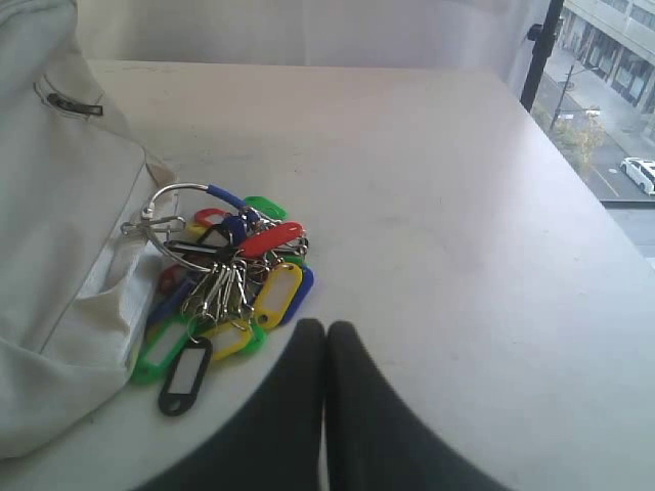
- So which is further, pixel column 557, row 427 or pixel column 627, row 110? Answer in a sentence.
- Of pixel column 557, row 427 and pixel column 627, row 110, the camera is farther from pixel column 627, row 110.
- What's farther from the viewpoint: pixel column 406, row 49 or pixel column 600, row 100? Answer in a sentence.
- Of pixel column 406, row 49 and pixel column 600, row 100, the one with the larger depth is pixel column 600, row 100.
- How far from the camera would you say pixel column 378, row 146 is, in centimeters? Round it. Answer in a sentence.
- Pixel column 378, row 146 appears at a camera distance of 52 centimetres.
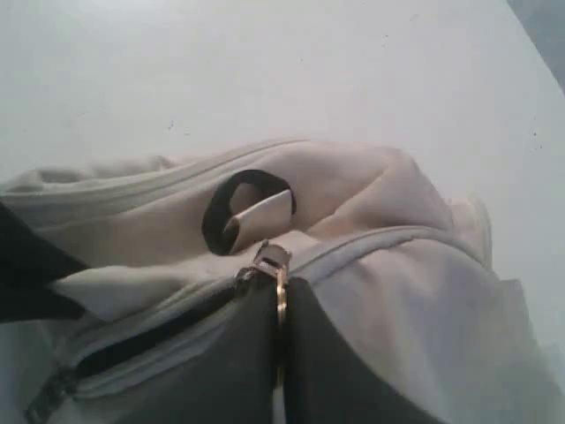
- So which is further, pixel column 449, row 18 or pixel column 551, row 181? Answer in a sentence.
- Of pixel column 449, row 18 and pixel column 551, row 181, the camera is farther from pixel column 449, row 18.
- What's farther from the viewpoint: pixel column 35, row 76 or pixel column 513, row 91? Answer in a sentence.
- Of pixel column 35, row 76 and pixel column 513, row 91, the one with the larger depth is pixel column 513, row 91.
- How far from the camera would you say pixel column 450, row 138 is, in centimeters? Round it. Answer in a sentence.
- Pixel column 450, row 138 appears at a camera distance of 45 centimetres.
